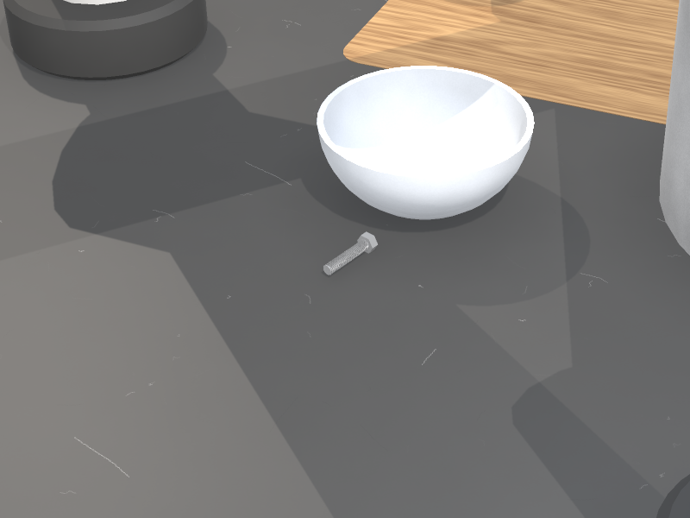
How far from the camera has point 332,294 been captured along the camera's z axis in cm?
58.6

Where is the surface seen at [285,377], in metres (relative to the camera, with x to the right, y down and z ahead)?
(-0.023, 0.047, 0.544)

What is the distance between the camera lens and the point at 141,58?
733 millimetres

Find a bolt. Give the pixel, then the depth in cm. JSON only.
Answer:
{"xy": [353, 252], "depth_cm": 60.1}

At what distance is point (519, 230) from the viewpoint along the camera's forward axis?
622 millimetres

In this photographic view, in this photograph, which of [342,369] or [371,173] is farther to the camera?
[371,173]

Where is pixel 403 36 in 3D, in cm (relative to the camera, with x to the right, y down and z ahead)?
(3.2, -12.3, 77.2)

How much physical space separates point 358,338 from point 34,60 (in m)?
0.28

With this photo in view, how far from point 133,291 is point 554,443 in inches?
7.58

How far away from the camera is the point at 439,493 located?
49.3 cm

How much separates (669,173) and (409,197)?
0.12m

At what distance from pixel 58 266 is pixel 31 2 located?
195 millimetres

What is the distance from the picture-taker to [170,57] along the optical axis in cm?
74.4

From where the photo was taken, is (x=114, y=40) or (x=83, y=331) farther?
(x=114, y=40)

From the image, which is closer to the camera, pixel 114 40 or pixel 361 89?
pixel 361 89

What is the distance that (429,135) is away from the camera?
0.67m

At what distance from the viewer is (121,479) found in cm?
50.1

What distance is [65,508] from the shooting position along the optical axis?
49.0 cm
